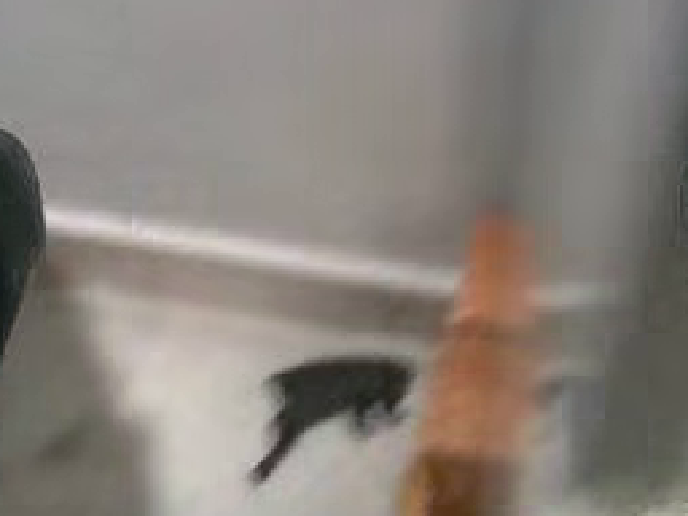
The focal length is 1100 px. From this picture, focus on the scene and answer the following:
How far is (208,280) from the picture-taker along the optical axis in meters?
0.947

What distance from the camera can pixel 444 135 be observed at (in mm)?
797

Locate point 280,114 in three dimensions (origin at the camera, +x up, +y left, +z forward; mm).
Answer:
(106, 47, 800)

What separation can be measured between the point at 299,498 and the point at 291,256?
0.627ft

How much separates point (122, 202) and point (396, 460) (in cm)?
30.6

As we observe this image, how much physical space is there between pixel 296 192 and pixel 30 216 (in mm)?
764

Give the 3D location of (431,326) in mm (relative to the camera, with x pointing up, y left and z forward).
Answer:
(-57, -72, 936)

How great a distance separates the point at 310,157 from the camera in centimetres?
82.9

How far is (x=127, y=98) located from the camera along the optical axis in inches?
31.90

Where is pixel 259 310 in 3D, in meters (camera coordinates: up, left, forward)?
(-0.045, 0.075, 0.965)

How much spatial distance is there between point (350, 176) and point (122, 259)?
0.765 ft

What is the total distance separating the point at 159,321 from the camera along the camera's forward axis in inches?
37.97

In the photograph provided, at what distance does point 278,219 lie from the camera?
89.2 centimetres

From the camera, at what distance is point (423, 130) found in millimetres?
795

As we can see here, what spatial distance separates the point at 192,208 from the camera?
0.897 meters

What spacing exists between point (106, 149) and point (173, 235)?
4.05 inches

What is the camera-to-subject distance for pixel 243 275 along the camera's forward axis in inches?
36.89

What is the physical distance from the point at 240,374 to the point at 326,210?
0.166 m
